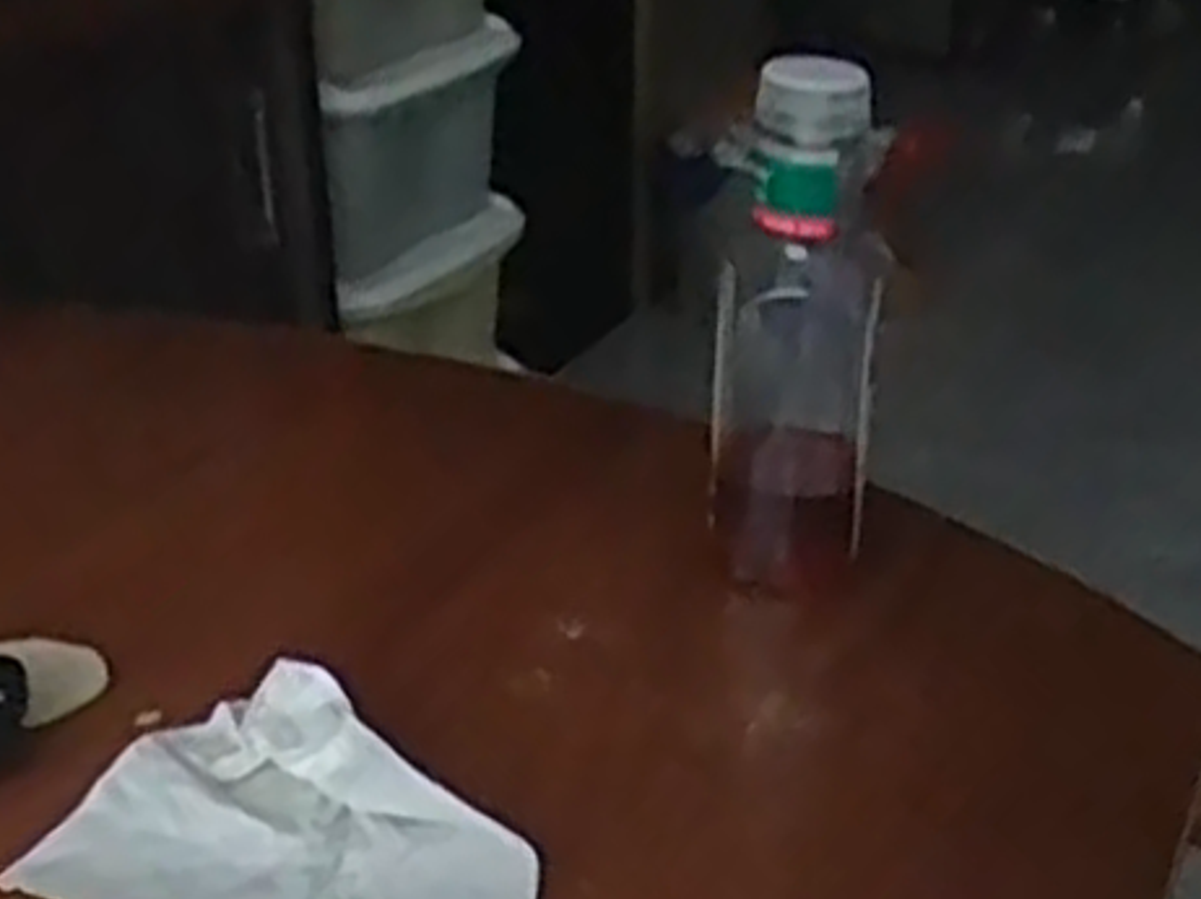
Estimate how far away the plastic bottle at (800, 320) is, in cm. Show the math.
Opposite edges: (804, 53), (790, 591)
True size ≈ 20.9 cm
Size in the image = sqrt((804 - 790)^2 + (591 - 53)^2) = 538 px
Focal length ≈ 1710 px
Distance from the camera = focal length * true size / size in the image = 1710 * 20.9 / 538 = 66.4 cm
